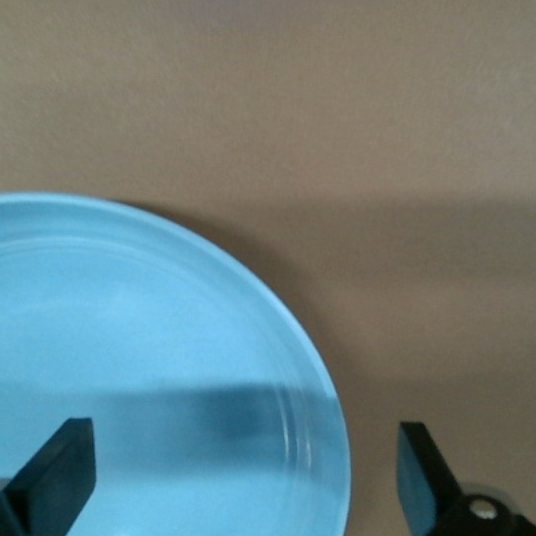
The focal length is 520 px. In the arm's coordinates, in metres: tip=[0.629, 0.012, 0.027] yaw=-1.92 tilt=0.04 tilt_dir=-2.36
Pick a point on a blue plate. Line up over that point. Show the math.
Blue plate: at (16, 314)
Going straight down, the gripper lands at: (251, 400)
Error right in the image ≈ -0.082 m
Error up in the image ≈ 0.035 m
Image right, in the arm's axes = (cos(yaw), sin(yaw)) = (cos(-1.92), sin(-1.92)) = (-0.342, -0.940)
Image up, in the arm's axes = (-sin(yaw), cos(yaw)) = (0.940, -0.342)
Move = error right × image right + error up × image up = -0.082 × (-0.342, -0.940) + 0.035 × (0.940, -0.342) = (0.061, 0.065) m
New position = tip + move = (0.629, 0.012) + (0.061, 0.065) = (0.690, 0.077) m
Length of the move = √(0.061² + 0.065²) = 0.089 m
Lined up before moving (within 0.02 m)? 0.089 ≥ 0.02, so no
